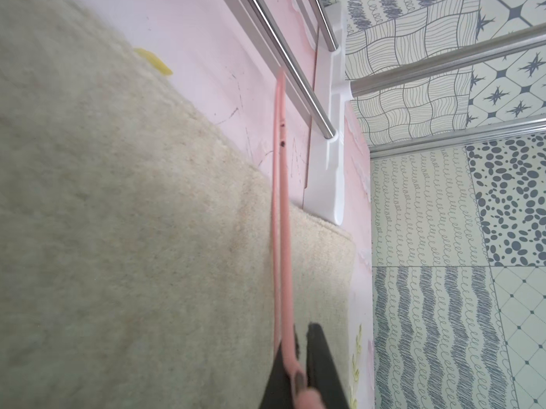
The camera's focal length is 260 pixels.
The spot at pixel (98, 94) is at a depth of 11 centimeters.
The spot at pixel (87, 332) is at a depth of 10 centimeters.
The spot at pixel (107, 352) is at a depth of 11 centimeters.
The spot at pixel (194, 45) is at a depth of 20 centimeters.
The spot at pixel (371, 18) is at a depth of 46 centimeters.
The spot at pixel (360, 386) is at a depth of 46 centimeters.
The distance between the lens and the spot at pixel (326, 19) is 36 centimeters.
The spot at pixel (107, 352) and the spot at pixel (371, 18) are 58 centimeters apart.
